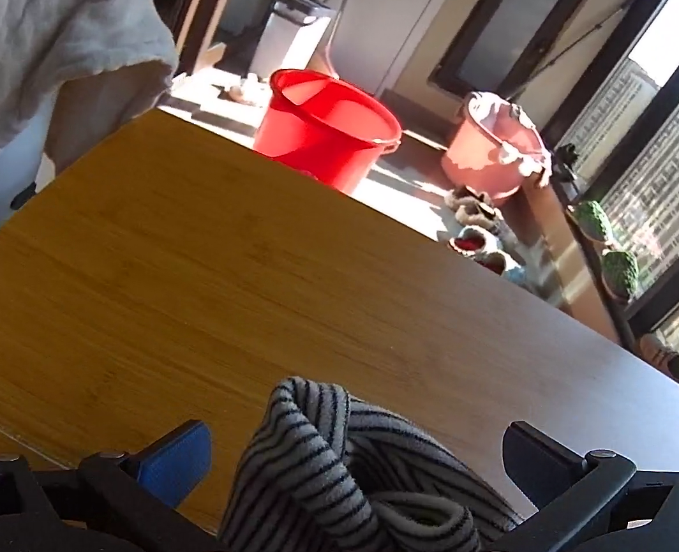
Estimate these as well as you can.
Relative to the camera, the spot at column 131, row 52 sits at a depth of 205 mm.
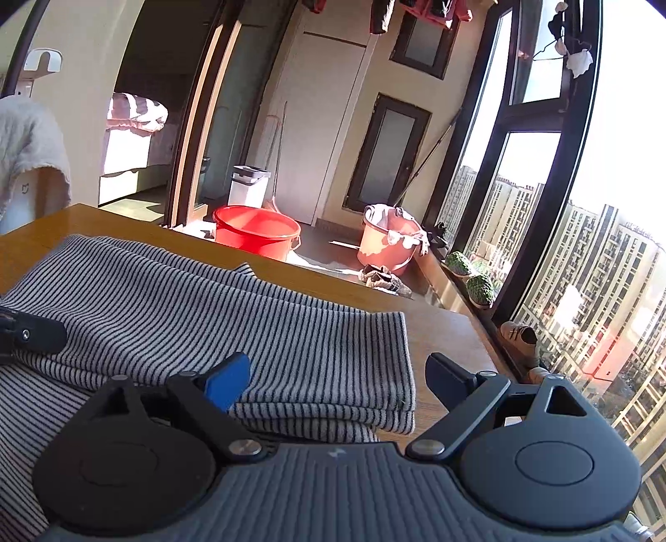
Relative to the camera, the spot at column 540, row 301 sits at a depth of 1016 mm.
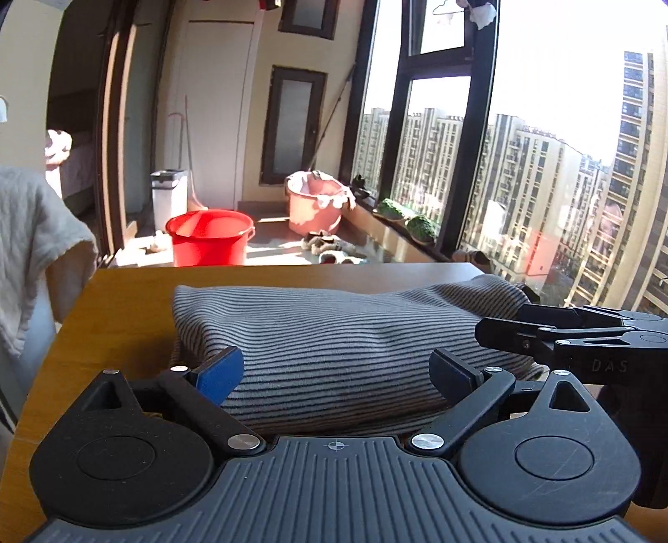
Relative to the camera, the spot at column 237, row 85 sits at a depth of 1907 mm.
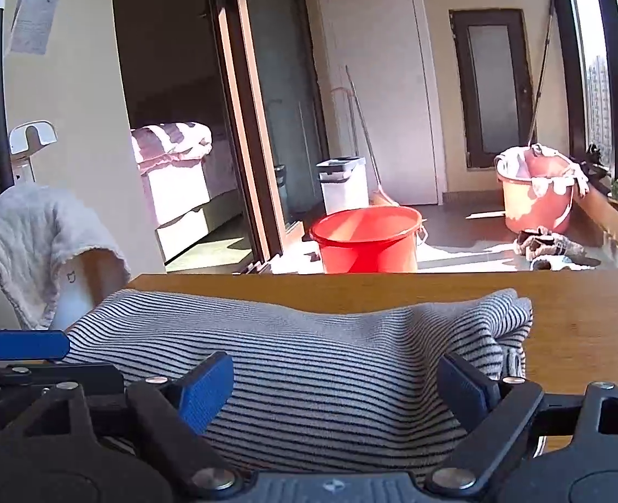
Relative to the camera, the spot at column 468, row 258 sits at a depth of 1601 mm.
